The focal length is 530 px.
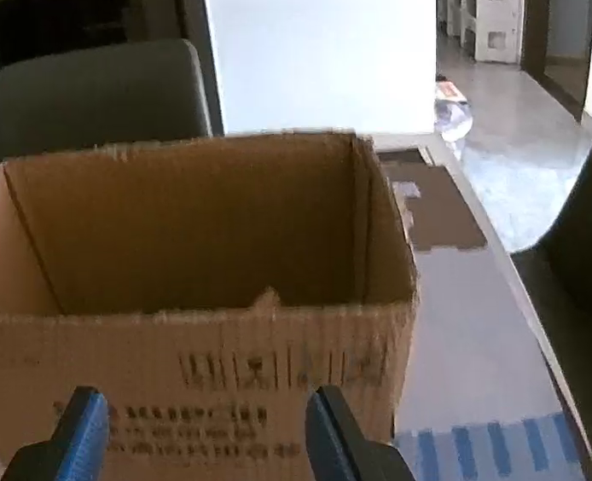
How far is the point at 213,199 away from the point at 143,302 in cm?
10.6

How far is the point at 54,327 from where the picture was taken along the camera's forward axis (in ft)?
0.615

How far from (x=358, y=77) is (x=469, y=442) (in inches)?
47.59

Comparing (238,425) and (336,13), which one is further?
(336,13)

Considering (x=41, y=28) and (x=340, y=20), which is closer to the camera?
(x=340, y=20)

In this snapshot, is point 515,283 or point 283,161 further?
point 515,283

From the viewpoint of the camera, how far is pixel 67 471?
0.081m

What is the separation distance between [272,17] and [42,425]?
1.234m

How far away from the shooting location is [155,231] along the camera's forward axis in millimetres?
334

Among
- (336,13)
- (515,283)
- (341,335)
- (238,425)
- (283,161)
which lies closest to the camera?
(341,335)

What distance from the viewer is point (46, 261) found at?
345 millimetres

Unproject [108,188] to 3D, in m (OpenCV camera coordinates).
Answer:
(-0.116, -0.034, 0.314)

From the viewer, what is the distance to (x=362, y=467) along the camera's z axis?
0.086m

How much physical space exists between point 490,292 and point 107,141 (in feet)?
1.929

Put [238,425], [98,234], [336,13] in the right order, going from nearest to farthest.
[238,425], [98,234], [336,13]

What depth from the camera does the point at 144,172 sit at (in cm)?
30.9

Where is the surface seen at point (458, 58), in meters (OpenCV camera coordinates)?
(1.139, -1.226, 3.330)

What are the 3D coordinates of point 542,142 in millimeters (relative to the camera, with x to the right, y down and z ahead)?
(1190, -463, 2298)

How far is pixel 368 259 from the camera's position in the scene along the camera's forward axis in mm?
310

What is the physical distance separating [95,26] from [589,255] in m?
3.190

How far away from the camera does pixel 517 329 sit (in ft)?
1.227

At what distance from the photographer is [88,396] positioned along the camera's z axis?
104 millimetres

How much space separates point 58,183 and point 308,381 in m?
0.208
